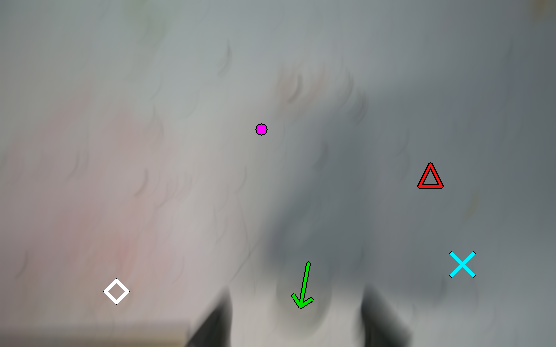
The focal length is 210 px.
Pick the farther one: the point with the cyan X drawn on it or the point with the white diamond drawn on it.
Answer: The point with the white diamond drawn on it is the more distant one.
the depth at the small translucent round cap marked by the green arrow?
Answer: Somewhere near 114 mm.
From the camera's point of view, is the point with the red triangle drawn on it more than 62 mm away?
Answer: Yes
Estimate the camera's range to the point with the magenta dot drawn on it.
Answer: Somewhere near 126 mm.
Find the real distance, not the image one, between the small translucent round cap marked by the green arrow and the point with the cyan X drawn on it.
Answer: It comes to 88 mm.
